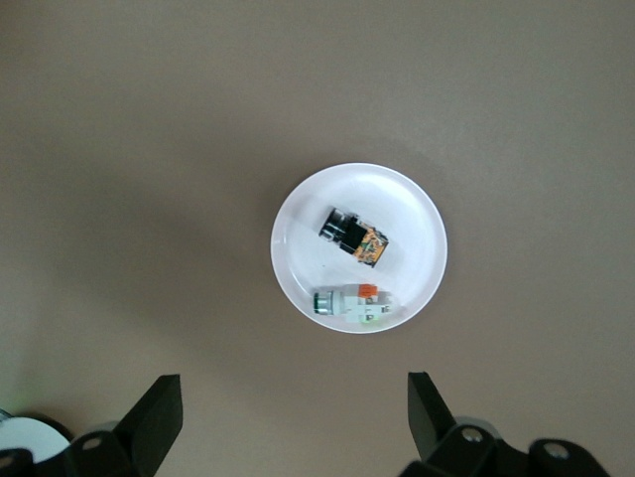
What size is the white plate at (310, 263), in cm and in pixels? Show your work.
True size ≈ 18.6 cm
Opposite edges: (297, 186), (420, 309)
Apparent size = √((420 − 297)² + (309 − 186)²) = 174 px
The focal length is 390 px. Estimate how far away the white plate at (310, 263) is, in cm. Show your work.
Depth = focal length × true size ÷ apparent size = 390 × 18.6 ÷ 174 = 41.7 cm
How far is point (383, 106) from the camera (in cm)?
38.8
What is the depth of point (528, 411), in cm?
43.4
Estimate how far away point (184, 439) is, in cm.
50.9
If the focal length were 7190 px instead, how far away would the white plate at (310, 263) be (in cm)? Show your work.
Depth = focal length × true size ÷ apparent size = 7190 × 18.6 ÷ 174 = 768.6 cm
